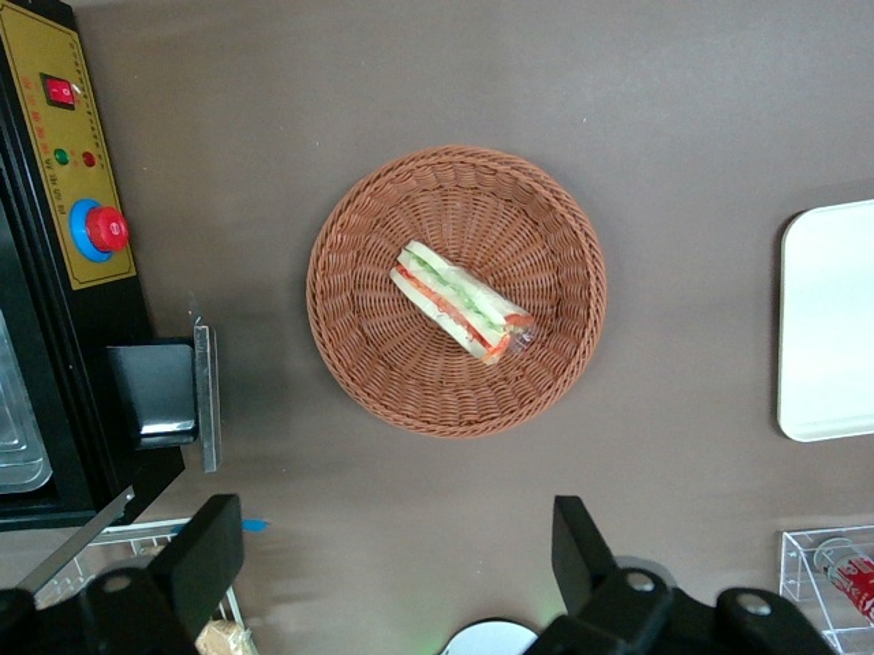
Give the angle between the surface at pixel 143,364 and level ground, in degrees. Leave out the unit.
12

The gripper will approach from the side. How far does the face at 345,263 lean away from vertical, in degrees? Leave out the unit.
33

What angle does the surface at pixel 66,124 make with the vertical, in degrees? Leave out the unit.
1

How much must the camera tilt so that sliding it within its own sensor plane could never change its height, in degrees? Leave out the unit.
16

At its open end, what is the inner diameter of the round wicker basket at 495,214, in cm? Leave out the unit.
27.4

